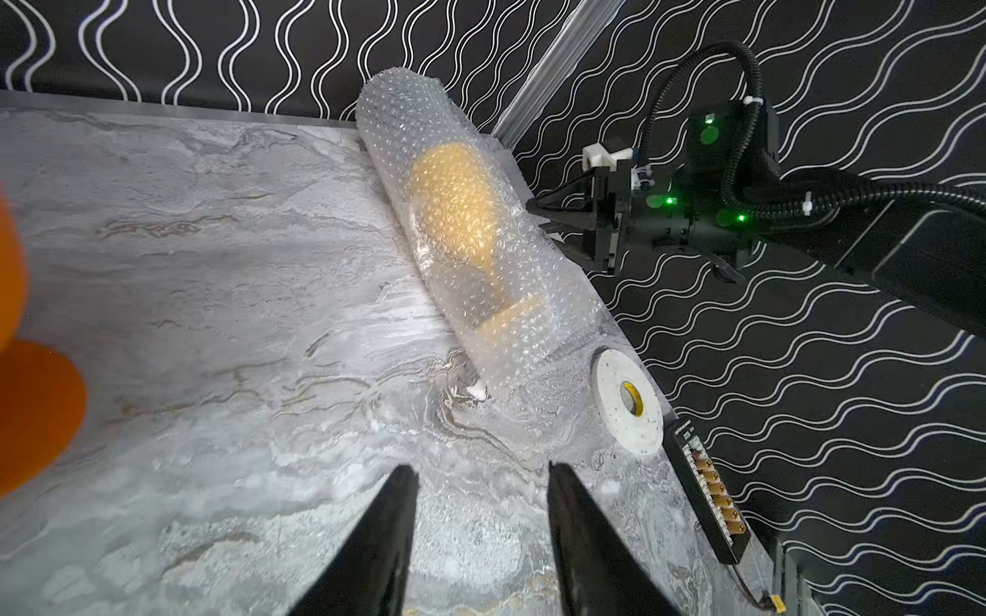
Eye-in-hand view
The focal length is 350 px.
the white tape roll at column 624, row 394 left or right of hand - right
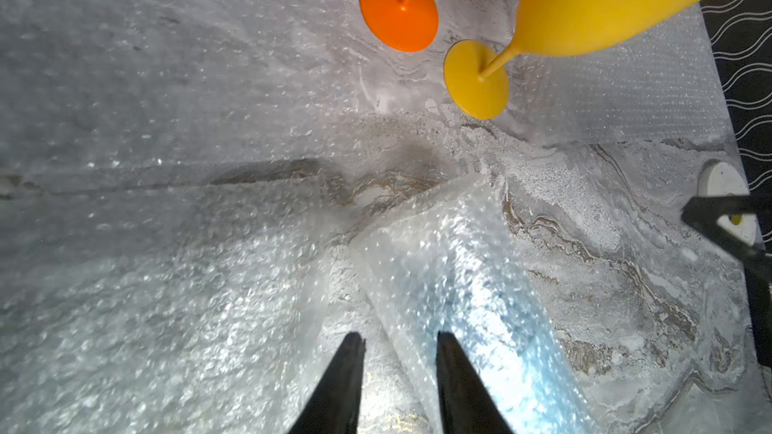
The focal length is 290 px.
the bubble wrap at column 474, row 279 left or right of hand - right
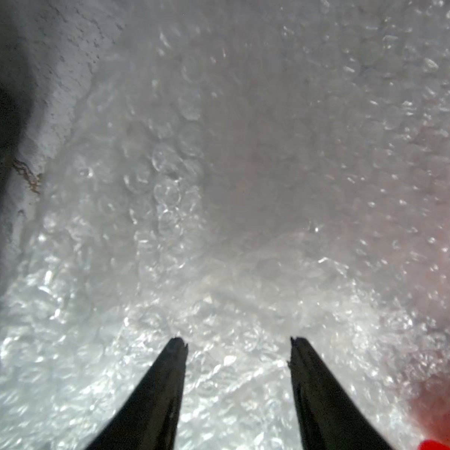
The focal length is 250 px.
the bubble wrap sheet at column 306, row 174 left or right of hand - right
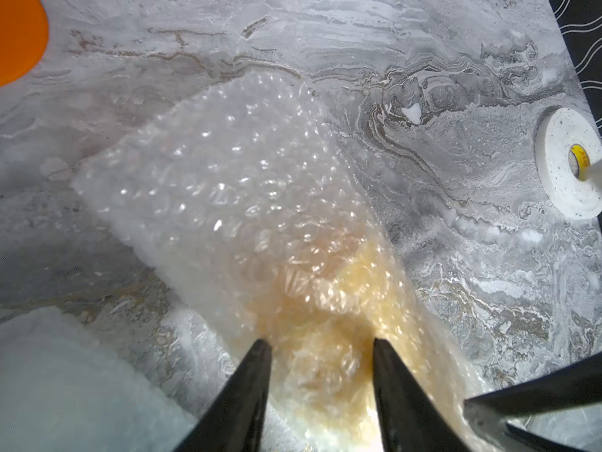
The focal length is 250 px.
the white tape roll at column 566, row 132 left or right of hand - right
